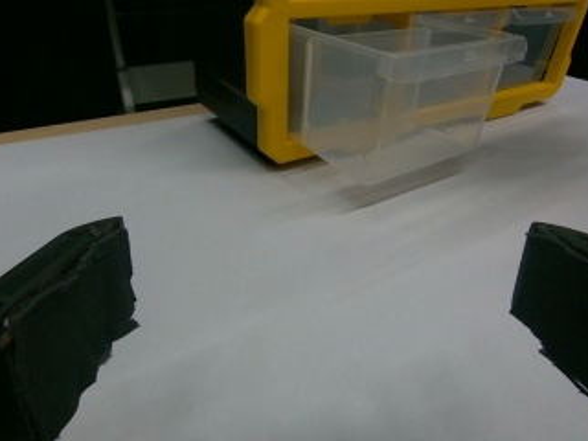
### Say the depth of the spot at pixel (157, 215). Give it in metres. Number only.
0.258

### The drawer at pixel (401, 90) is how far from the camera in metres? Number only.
0.225

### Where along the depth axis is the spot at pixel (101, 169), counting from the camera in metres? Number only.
0.310

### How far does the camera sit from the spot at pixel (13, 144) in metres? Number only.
0.348

